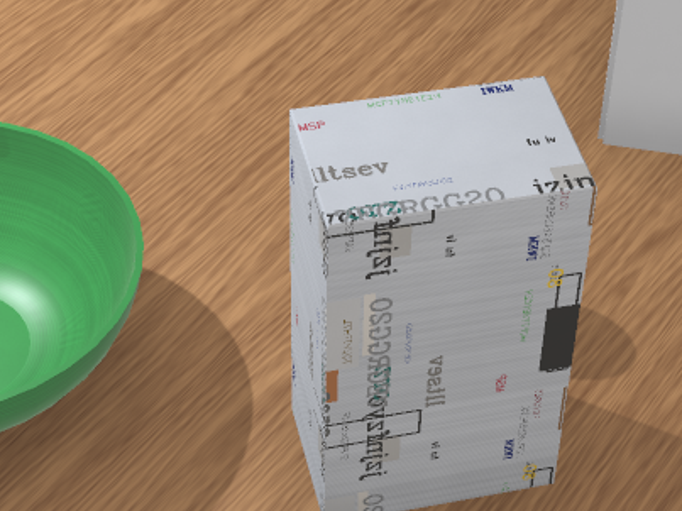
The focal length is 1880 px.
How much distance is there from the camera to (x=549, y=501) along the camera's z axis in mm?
757

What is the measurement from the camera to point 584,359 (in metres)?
0.813

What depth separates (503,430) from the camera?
731mm

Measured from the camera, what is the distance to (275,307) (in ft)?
2.733

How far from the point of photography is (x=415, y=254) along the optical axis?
2.135ft

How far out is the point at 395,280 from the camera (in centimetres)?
65.7
